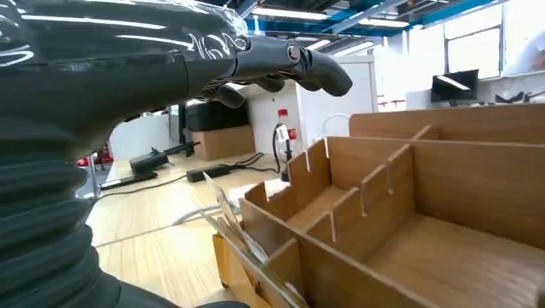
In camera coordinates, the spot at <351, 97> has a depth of 570 millimetres.
